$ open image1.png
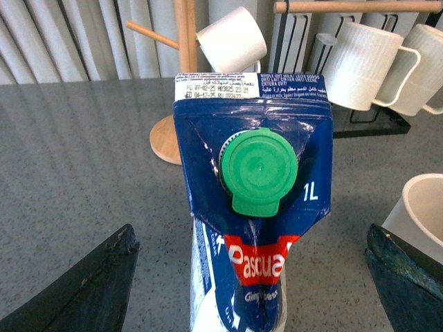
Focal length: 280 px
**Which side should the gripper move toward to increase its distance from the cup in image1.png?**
Left

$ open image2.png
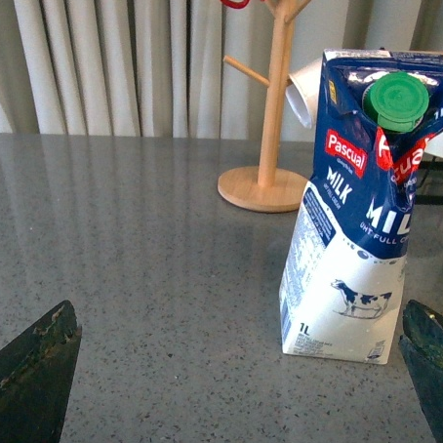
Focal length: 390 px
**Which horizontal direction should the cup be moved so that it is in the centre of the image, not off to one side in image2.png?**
Left

